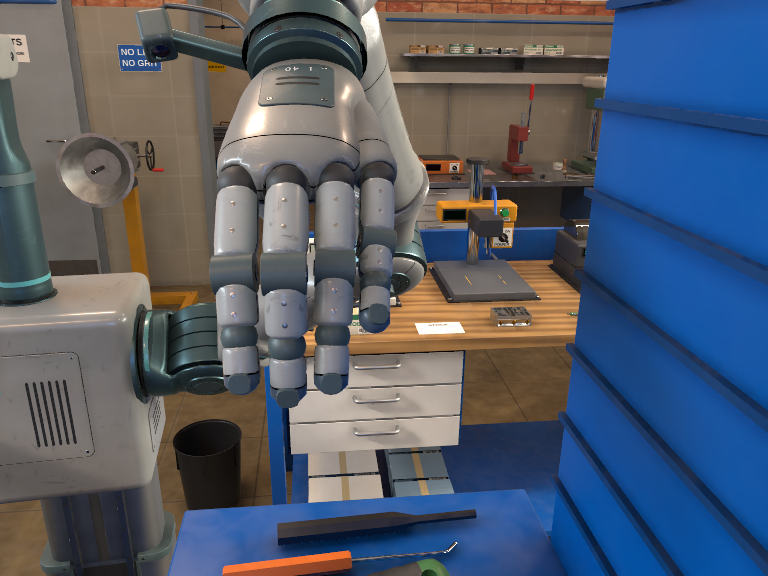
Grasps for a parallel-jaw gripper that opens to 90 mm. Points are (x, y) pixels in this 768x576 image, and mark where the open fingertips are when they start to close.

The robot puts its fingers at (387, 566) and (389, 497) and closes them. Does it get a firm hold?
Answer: No

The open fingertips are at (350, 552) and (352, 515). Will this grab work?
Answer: Yes

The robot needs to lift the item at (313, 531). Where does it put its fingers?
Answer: [[366, 510], [366, 556]]

